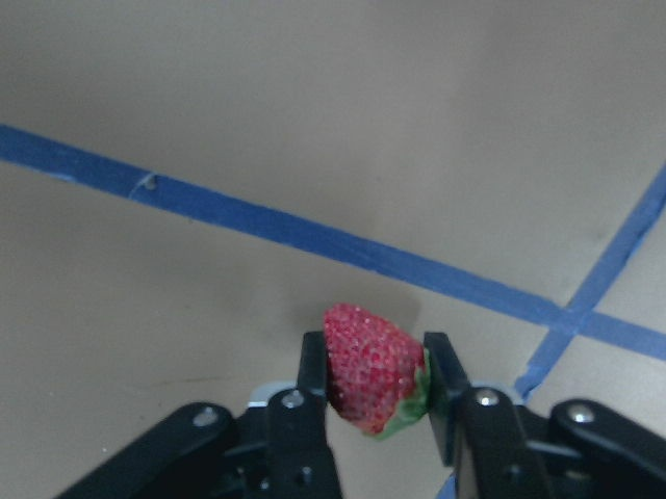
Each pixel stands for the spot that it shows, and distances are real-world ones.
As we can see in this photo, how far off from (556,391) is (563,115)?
98 millimetres

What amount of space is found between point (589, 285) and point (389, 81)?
91mm

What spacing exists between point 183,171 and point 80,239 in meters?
0.036

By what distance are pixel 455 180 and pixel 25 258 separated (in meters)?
0.123

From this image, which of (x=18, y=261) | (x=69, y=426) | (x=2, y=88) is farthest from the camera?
(x=69, y=426)

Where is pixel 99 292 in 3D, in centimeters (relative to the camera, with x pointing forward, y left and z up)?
(14.3, 7.1, -1.3)

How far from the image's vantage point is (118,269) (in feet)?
0.460

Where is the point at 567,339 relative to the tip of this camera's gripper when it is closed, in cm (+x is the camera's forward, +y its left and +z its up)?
(0.4, -6.4, 0.8)

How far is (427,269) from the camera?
0.147 metres

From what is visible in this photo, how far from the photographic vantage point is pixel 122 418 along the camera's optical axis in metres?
0.165

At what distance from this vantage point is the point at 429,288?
5.92 inches

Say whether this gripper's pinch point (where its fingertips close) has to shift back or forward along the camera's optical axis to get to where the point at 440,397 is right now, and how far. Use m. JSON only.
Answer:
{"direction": "back", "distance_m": 0.033}

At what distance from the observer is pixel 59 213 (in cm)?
13.2

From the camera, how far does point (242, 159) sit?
0.129 metres

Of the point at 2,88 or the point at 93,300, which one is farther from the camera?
the point at 93,300

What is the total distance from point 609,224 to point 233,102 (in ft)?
0.372

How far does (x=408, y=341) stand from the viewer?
14.2 centimetres

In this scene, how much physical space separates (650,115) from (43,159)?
16.2cm

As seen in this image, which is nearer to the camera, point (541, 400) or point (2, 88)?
point (2, 88)

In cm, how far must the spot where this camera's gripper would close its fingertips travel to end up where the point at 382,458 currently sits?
4.6

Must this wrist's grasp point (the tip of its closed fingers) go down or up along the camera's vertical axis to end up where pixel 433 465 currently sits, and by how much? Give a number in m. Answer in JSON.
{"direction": "down", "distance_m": 0.044}

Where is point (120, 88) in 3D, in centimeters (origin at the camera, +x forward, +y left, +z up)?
(11.9, 5.4, 3.9)

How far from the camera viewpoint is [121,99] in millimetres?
120

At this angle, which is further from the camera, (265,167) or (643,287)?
(643,287)

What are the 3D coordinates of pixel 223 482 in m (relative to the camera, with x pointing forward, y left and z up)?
(0.101, 0.025, -0.049)

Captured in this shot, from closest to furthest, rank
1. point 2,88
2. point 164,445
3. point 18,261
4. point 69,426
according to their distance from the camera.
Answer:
point 164,445, point 2,88, point 18,261, point 69,426

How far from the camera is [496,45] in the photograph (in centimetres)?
12.1
